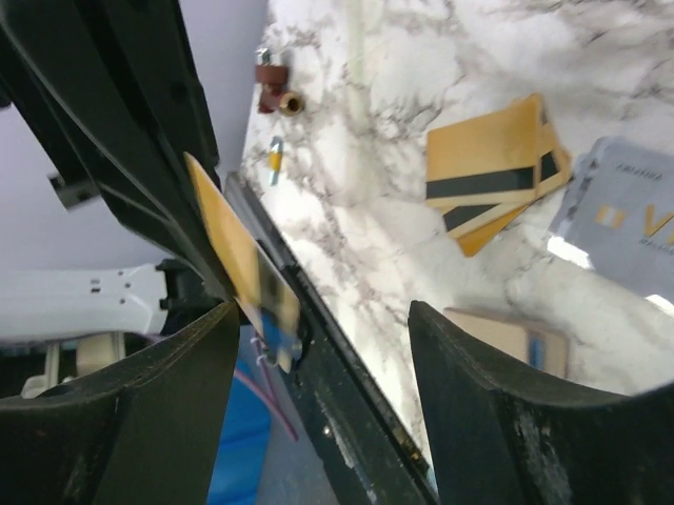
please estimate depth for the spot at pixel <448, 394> Approximately 9.6 cm.
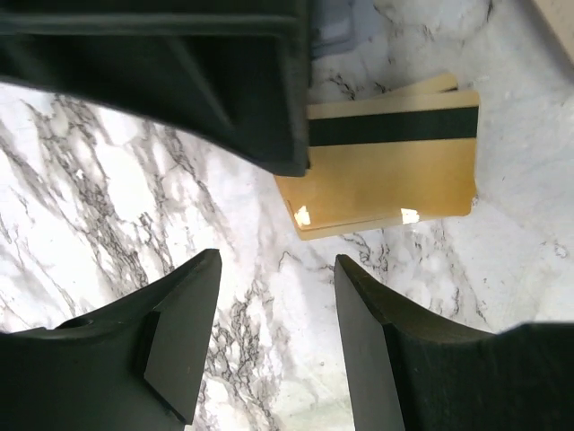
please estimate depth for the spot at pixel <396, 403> Approximately 6.4 cm.
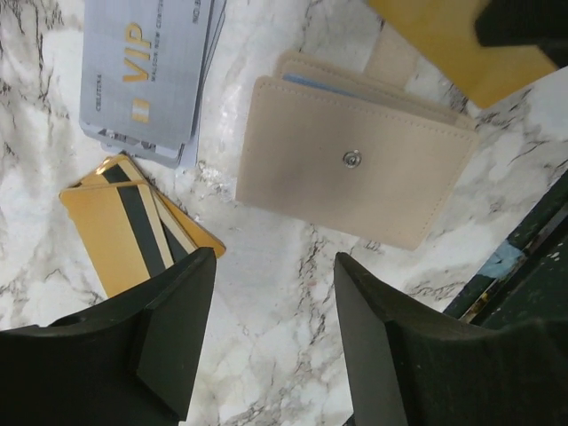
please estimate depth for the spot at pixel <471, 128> Approximately 17.9 cm.
